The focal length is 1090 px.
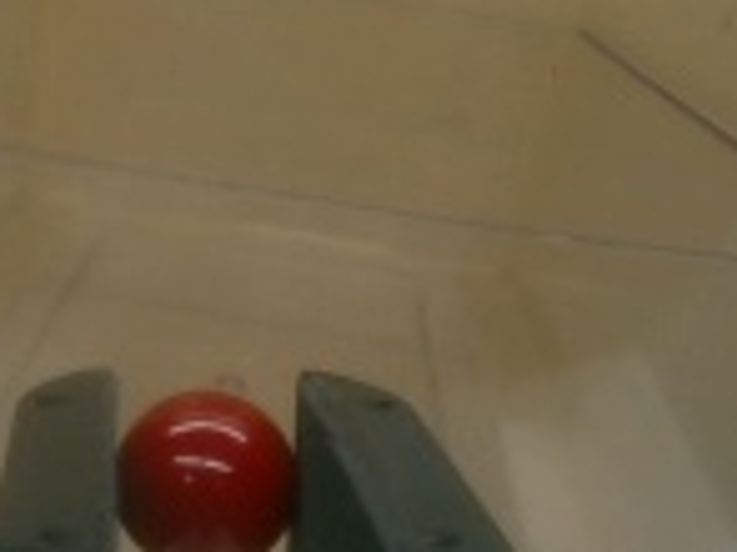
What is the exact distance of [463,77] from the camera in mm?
256

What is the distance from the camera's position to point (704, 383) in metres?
0.150

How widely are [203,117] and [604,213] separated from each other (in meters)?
0.092

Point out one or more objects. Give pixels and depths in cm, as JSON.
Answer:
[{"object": "red ball knob", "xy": [203, 479], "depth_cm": 8.5}]

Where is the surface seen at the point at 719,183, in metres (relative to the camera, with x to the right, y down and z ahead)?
(0.047, -0.012, 0.169)

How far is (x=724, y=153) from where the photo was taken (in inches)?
6.70

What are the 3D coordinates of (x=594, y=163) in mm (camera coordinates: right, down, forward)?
(41, -21, 228)

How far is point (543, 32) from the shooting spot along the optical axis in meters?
0.253

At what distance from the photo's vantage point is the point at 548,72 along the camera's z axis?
0.840ft

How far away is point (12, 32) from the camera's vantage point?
219 millimetres

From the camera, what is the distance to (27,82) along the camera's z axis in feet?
0.776

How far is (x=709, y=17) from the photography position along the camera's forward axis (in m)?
0.181
